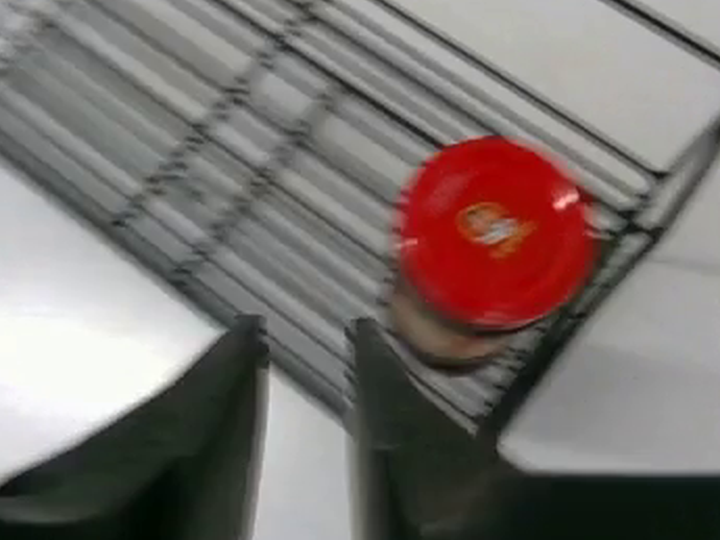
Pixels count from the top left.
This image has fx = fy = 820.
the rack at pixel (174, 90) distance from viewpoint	58.3 centimetres
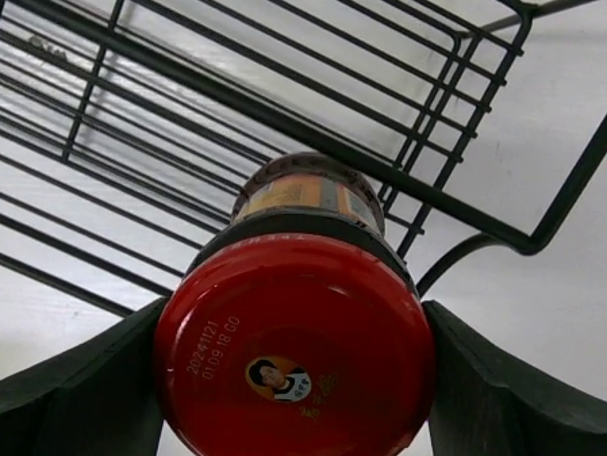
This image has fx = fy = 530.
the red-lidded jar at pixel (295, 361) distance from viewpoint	11.2 centimetres
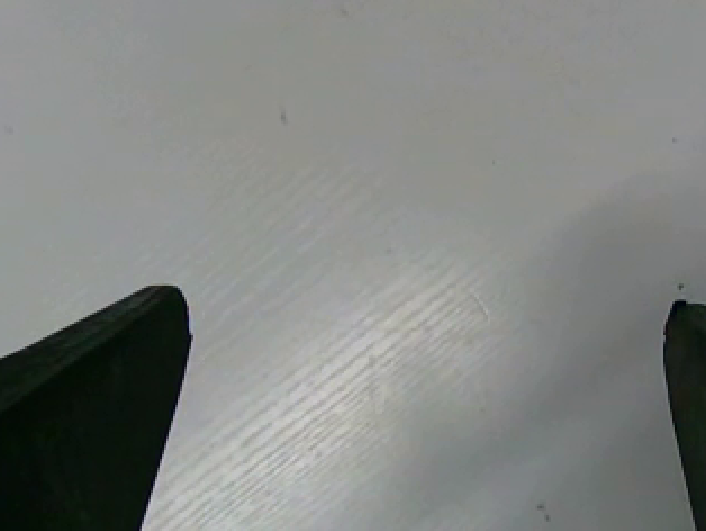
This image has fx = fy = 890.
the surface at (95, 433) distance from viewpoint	12.1 centimetres
